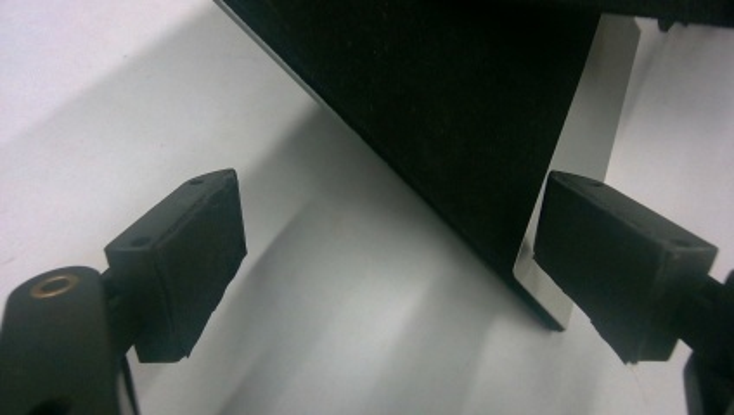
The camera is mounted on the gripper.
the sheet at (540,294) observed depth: 11 centimeters.
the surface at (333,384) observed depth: 10 centimeters.
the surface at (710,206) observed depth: 14 centimeters.
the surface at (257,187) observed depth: 12 centimeters.
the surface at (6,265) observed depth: 10 centimeters.
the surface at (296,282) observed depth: 11 centimeters.
